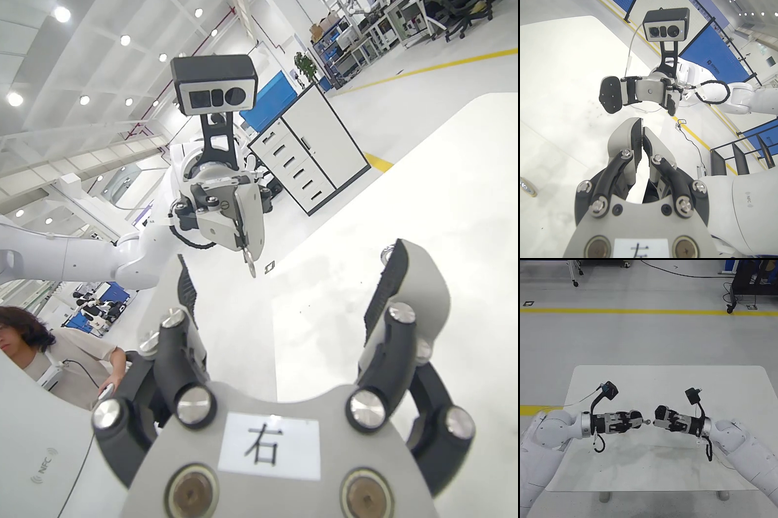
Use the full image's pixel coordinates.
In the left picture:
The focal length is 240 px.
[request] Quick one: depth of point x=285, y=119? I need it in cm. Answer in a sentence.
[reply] In camera coordinates, point x=285, y=119 has a depth of 191.5 cm.
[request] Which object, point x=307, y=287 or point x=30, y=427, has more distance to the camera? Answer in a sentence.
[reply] Of point x=307, y=287 and point x=30, y=427, the one sitting further away is point x=307, y=287.
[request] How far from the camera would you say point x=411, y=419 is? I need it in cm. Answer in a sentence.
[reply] Relative to the camera, point x=411, y=419 sits at a depth of 20.0 cm.
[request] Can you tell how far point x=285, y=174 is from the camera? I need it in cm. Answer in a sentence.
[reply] The camera sees point x=285, y=174 at a depth of 215.0 cm.
